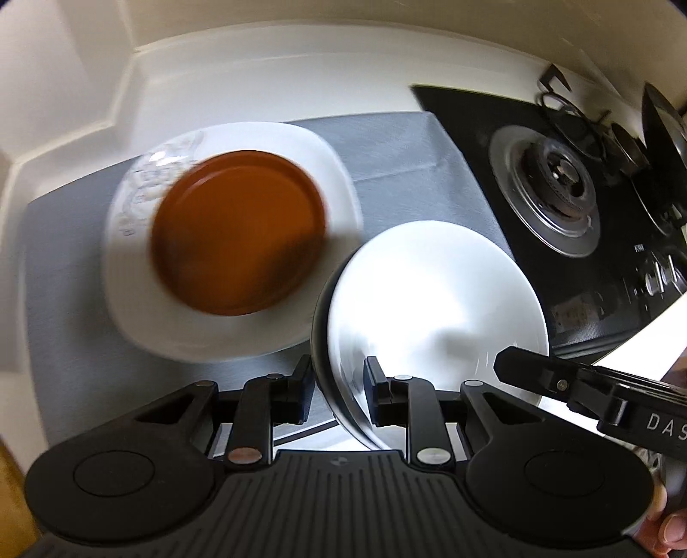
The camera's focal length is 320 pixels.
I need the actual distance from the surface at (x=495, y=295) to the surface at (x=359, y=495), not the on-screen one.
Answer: About 14.1 cm.
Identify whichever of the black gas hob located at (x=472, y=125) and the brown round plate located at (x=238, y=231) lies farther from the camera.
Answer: My answer is the black gas hob.
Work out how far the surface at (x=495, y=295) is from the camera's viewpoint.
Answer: That's 16.0 cm.
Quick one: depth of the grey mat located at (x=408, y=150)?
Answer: It's roughly 31.8 cm from the lens.
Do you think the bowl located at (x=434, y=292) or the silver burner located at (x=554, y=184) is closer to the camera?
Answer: The bowl, by the look of it.
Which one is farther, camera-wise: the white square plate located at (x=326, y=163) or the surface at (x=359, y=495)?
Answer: The farther one is the white square plate located at (x=326, y=163).
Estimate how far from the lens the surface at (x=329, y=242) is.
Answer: It's about 25.1 cm away.
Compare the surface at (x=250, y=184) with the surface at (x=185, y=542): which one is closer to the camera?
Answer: Should be the surface at (x=185, y=542).
